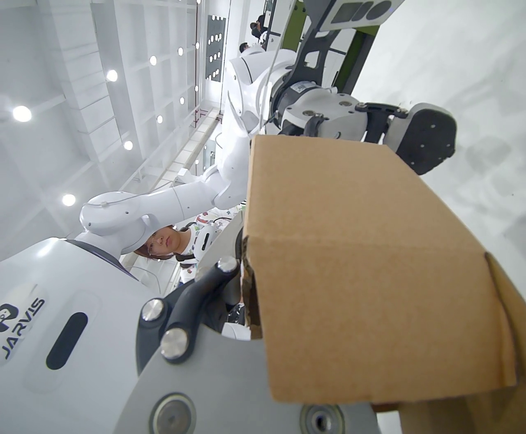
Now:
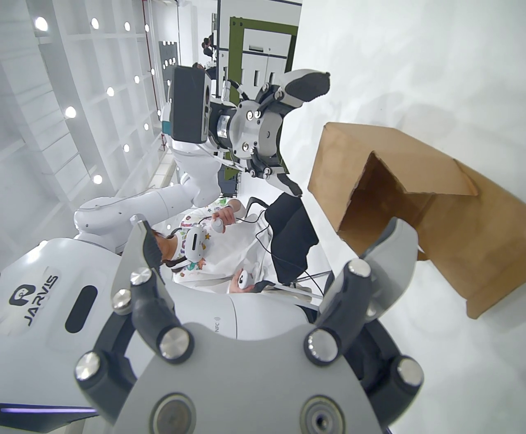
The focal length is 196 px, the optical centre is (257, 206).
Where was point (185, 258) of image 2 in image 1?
[194, 256]
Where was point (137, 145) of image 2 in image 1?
[171, 118]
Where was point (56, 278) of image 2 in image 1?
[42, 302]
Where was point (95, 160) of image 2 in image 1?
[129, 127]
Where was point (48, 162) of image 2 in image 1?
[84, 121]
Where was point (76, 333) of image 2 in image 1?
[58, 370]
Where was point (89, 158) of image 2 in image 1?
[124, 123]
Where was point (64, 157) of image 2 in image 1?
[100, 119]
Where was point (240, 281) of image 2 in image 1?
hidden
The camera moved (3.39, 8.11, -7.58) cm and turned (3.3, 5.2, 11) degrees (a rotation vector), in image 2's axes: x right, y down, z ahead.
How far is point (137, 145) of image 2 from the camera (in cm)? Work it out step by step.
Same point in image 1: (171, 118)
Lens distortion: small
Corrected for the turn = (171, 118) rotated by (-3.3, -5.2, -11) degrees = (136, 147)
Shift in y = 147 - 145 = 2 px, too small to triangulate
Depth ≈ 567.5 cm
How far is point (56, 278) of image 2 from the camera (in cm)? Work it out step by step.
Same point in image 1: (42, 302)
Lens distortion: too large to triangulate
Depth ≈ 26.7 cm
